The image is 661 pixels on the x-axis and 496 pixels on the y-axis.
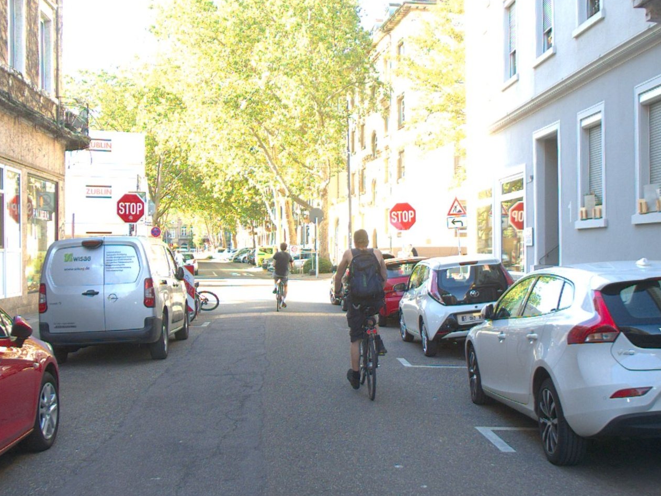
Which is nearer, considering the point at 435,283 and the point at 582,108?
the point at 435,283

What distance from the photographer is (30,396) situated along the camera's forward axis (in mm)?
6214

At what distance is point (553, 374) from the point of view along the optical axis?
6.81 metres

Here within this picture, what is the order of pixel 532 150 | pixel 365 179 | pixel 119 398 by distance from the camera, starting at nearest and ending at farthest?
pixel 119 398, pixel 532 150, pixel 365 179

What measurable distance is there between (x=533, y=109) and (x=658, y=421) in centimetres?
1419

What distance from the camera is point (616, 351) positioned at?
5.91 metres

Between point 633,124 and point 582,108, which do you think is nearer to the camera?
point 633,124

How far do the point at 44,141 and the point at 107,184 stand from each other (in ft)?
108

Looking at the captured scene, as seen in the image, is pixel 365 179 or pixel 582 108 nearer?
pixel 582 108

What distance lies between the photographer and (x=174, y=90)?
5329 centimetres

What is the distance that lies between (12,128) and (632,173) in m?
13.0

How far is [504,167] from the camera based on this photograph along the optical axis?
71.7ft

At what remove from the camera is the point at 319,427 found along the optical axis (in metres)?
7.54

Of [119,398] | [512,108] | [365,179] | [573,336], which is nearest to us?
[573,336]

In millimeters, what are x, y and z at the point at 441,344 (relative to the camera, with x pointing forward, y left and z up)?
(13153, -1711, -1420)

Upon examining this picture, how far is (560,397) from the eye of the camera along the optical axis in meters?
6.42

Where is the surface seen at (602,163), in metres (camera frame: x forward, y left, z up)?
(15.47, -4.94, 1.46)

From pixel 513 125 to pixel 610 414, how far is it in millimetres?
15888

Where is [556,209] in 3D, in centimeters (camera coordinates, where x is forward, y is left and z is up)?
(1921, -509, 83)

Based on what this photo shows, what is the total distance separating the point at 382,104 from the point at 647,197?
43707mm

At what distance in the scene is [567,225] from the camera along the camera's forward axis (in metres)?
17.3

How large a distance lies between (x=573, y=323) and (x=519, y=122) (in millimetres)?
14812

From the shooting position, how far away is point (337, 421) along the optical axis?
7.75m
